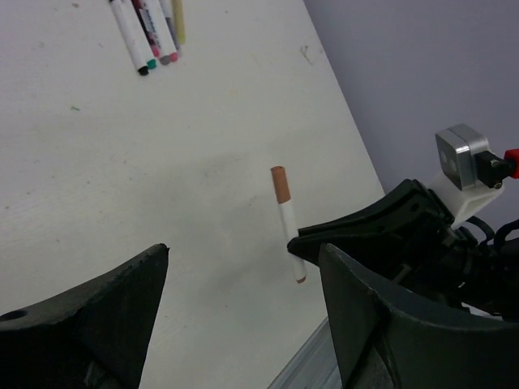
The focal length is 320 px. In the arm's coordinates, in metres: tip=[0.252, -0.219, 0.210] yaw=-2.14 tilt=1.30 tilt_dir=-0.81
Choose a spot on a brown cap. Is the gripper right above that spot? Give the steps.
Brown cap: pixel (278, 172)
Spot straight below the gripper: (110, 283)
Gap right in the image: about 0.072 m
Gap up in the image: about 0.082 m
Image right, in the arm's axes = (cos(yaw), sin(yaw)) = (cos(-2.14), sin(-2.14)) = (-0.539, -0.842)
Image up, in the arm's axes = (-sin(yaw), cos(yaw)) = (0.842, -0.539)
Move = gap right * image right + gap up * image up = 0.072 * (-0.539, -0.842) + 0.082 * (0.842, -0.539) = (0.030, -0.105) m
New position = tip + move = (0.252, -0.219) + (0.030, -0.105) = (0.282, -0.324) m
Length of the move = sqrt(0.030^2 + (-0.105)^2) = 0.109 m
Lined up (within 0.02 m)? 0.109 >= 0.02, so no
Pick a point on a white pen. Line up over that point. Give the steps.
White pen: pixel (134, 36)
Spot straight below the gripper: (110, 283)
Gap right in the image: about -0.024 m (as if seen from straight overhead; perspective puts the point's pixel right of the landing spot)
Gap up in the image: about 0.280 m
Image right, in the arm's axes = (cos(yaw), sin(yaw)) = (cos(-2.14), sin(-2.14)) = (-0.539, -0.842)
Image up, in the arm's axes = (-sin(yaw), cos(yaw)) = (0.842, -0.539)
Move = gap right * image right + gap up * image up = -0.024 * (-0.539, -0.842) + 0.280 * (0.842, -0.539) = (0.249, -0.131) m
New position = tip + move = (0.252, -0.219) + (0.249, -0.131) = (0.501, -0.350) m
Length of the move = sqrt(0.249^2 + (-0.131)^2) = 0.281 m
Lined up to begin with (within 0.02 m)? 0.281 >= 0.02, so no
